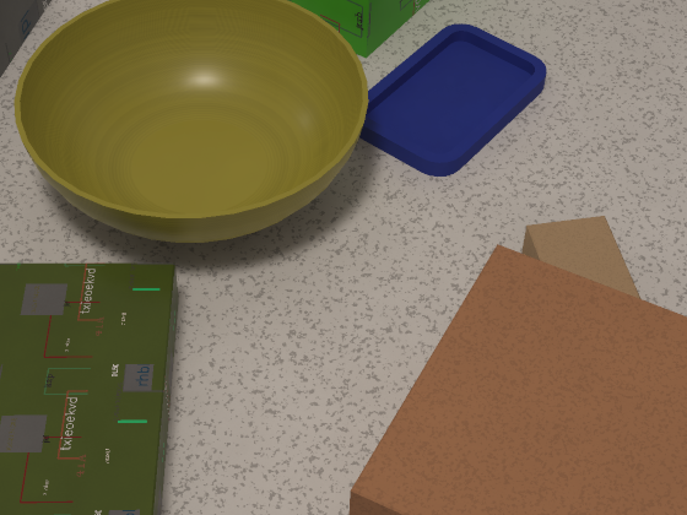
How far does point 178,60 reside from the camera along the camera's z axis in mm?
796

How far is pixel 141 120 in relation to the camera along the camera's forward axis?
0.784 m

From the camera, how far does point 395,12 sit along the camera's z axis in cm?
84.0

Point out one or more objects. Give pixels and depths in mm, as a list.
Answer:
- tray (450,98): 807 mm
- bowl (191,110): 791 mm

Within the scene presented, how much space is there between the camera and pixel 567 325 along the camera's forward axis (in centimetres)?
57.5

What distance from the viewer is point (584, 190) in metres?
0.762

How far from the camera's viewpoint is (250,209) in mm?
664

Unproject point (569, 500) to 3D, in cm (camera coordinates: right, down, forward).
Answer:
(8.7, 9.4, 51.7)

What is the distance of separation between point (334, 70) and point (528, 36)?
157 millimetres

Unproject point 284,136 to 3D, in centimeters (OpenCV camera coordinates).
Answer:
(-3.4, -7.0, 77.7)

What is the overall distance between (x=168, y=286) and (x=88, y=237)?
0.271ft

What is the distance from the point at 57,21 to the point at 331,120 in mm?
211

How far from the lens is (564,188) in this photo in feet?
2.504

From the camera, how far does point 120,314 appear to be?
65.7cm
